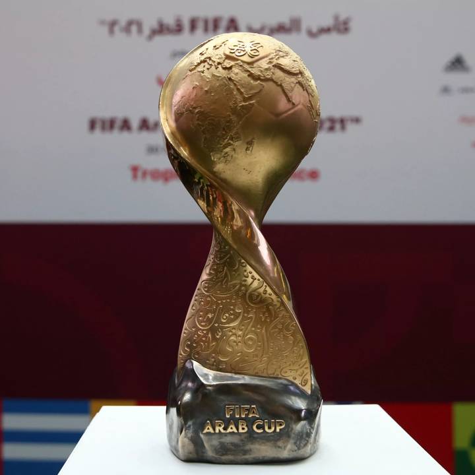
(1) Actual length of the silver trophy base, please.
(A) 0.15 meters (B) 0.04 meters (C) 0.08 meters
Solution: (A)
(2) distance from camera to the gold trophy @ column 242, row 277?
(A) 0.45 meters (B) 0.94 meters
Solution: (B)
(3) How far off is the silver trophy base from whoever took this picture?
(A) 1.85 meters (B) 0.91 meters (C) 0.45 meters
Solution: (B)
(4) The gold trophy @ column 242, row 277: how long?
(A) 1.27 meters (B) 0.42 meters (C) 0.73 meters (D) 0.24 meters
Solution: (B)
